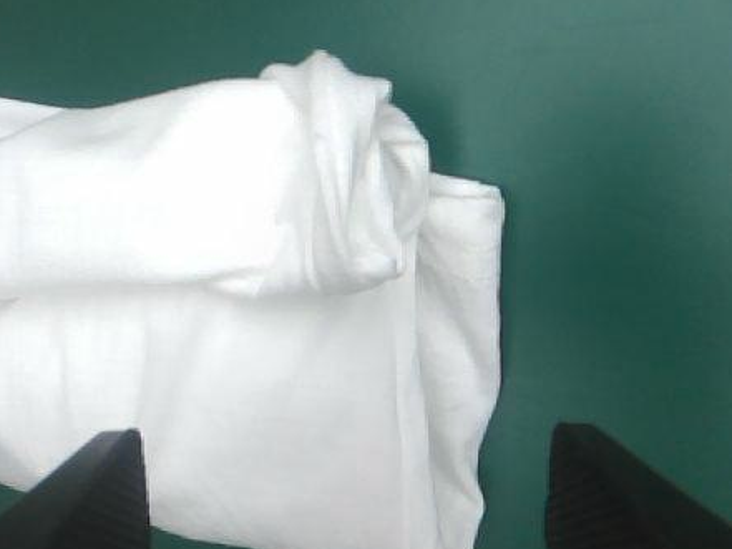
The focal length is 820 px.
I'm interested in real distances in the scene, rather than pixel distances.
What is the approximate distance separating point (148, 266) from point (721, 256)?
0.13m

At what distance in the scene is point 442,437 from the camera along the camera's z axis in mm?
206

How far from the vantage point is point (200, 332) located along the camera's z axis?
204 mm

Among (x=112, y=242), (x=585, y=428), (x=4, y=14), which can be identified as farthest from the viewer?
(x=4, y=14)

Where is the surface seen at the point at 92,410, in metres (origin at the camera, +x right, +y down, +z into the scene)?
(-0.073, 0.036, 0.217)

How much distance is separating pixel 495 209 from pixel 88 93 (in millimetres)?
124

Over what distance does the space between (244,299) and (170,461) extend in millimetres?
48

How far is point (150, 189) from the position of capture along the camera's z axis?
19.0 centimetres

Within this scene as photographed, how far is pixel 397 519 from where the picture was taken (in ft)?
0.66

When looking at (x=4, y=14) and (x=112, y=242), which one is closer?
(x=112, y=242)

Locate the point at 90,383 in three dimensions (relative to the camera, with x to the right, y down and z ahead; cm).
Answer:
(-7.3, 2.9, 21.6)

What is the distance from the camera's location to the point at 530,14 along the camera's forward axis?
0.20 m

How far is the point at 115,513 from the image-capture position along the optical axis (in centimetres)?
10.6

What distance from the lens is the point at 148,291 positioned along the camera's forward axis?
207 mm

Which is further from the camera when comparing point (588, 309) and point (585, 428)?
point (588, 309)

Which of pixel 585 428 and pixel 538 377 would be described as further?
pixel 538 377

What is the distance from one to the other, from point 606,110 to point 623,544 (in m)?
0.13

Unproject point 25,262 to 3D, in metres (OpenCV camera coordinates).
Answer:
(-0.084, -0.003, 0.200)

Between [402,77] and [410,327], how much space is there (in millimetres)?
64

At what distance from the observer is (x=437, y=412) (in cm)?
20.5

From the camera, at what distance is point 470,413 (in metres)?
0.21

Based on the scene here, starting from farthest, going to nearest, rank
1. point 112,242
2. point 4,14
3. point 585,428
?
point 4,14 > point 112,242 > point 585,428

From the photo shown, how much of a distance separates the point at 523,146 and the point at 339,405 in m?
0.08
